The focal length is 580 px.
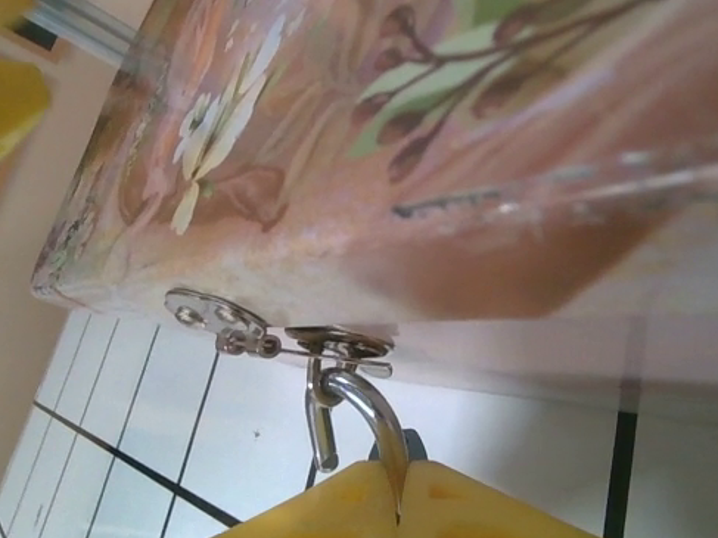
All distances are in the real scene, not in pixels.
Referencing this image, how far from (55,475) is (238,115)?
41.8 cm

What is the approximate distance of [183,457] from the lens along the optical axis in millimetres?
259

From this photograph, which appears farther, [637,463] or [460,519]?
[637,463]

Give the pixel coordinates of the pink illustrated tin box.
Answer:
[504,98]

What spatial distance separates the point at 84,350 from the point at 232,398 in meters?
0.301

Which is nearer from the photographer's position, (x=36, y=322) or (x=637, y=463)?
(x=637, y=463)

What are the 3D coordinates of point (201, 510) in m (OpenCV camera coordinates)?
(-0.062, 0.095, 0.229)

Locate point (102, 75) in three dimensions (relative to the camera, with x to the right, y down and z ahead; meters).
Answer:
(-0.310, -0.234, 0.720)

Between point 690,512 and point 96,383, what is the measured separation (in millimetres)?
409

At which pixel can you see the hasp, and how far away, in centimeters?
(335, 345), 10.4 centimeters

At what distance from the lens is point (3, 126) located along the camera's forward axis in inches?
7.99

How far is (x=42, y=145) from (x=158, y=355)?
0.459m

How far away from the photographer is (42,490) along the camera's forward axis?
0.435 m

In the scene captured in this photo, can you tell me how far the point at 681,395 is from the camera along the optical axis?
0.082 m

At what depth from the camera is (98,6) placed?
2.274 ft

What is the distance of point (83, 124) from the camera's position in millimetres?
699

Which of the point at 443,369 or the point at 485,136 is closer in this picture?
the point at 485,136

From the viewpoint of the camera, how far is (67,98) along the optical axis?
27.39 inches

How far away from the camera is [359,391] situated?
0.098 metres
